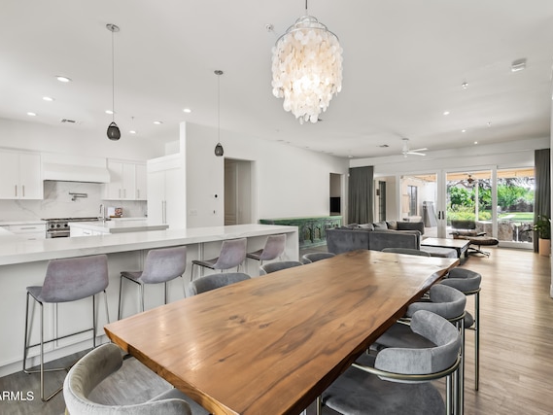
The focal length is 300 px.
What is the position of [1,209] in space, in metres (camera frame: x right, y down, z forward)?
(-5.10, 0.04, 5.52)

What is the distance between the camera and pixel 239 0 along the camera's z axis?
2.38m

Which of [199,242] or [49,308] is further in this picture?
[199,242]

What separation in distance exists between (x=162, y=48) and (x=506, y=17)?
3236 millimetres

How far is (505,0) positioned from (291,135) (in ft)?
15.9

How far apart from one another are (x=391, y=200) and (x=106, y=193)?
28.3 ft

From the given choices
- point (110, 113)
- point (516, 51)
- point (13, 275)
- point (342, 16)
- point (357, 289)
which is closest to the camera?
point (357, 289)

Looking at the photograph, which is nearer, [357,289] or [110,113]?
[357,289]

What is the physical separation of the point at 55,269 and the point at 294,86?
1967 mm

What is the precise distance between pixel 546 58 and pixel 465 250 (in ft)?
12.9

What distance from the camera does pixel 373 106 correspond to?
5027mm

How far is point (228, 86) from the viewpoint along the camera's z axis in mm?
4083

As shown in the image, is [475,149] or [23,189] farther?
[475,149]

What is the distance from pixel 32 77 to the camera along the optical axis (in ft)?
12.3

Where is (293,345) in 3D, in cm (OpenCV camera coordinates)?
(6, 48, 105)

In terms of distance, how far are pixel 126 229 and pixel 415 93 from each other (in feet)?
15.0

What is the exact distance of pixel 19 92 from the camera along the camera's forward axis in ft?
13.9

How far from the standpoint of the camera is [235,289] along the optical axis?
68.7 inches

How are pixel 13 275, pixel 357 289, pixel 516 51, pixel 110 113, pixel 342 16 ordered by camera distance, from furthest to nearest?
pixel 110 113, pixel 516 51, pixel 342 16, pixel 13 275, pixel 357 289

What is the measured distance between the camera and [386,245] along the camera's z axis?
5.23m

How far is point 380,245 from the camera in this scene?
17.4 feet

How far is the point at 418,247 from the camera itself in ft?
16.4

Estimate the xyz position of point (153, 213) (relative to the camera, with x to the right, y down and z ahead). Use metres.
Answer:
(-2.64, 0.12, 6.38)
